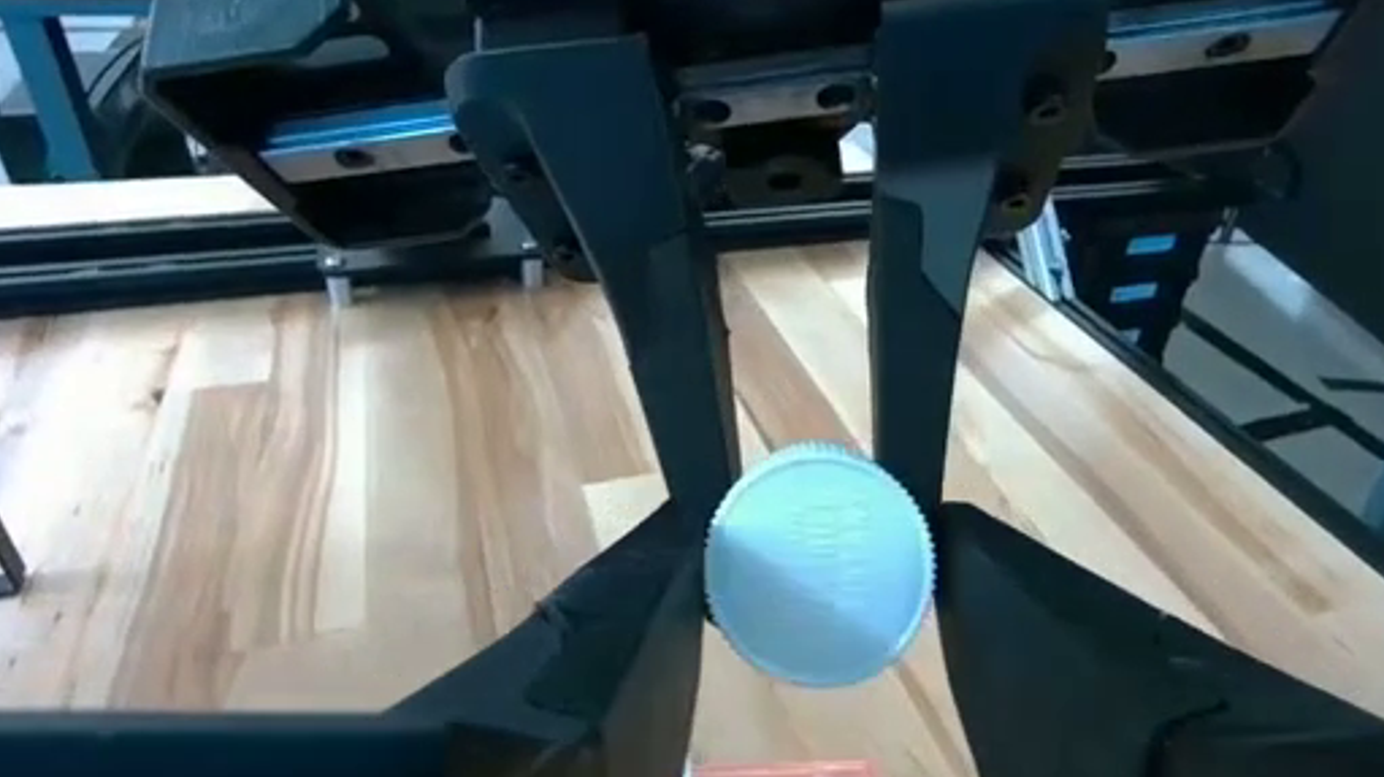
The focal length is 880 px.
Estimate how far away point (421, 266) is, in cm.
49.9
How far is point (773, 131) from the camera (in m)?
0.163
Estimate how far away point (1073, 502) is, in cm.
39.6
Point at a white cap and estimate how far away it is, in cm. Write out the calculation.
Location: (816, 545)
Edge pixels: (766, 672), (870, 463)
Apparent size = √((870 − 766)² + (672 − 463)²) = 233 px
Actual size ≈ 2.6 cm
Distance = focal length × actual size ÷ apparent size = 880 × 2.6 ÷ 233 = 9.8 cm
